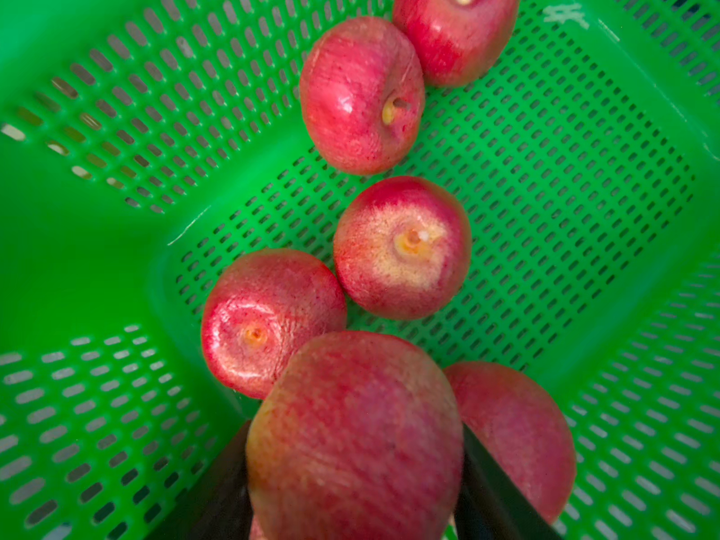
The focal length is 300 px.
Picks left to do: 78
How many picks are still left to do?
78 picks left
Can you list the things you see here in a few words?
Red apples, green basket, dark gripper fingers
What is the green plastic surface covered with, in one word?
Holes
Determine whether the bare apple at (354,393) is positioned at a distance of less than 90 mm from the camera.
Yes.
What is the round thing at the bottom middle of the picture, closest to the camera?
It is a red apple.
